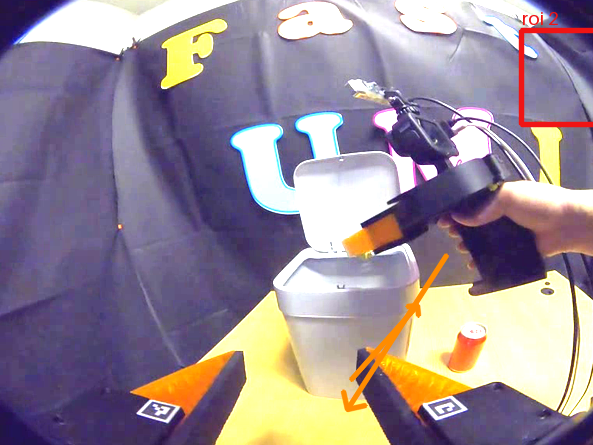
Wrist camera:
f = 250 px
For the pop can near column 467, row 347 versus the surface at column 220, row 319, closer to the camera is the pop can near column 467, row 347.
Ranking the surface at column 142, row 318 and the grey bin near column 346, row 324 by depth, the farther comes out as the surface at column 142, row 318.
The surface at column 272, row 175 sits 69.5 centimeters from the camera.
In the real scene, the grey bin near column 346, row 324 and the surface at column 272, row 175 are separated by 51.2 centimeters, point to point.
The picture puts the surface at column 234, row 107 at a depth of 64.7 centimeters.
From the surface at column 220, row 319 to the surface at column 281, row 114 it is 85.2 centimeters.
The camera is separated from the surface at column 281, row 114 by 63.4 centimeters.
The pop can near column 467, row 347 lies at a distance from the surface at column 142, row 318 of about 85.8 centimeters.
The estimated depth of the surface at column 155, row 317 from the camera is 64.9 centimeters.
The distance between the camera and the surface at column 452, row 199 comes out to 15.3 centimeters.
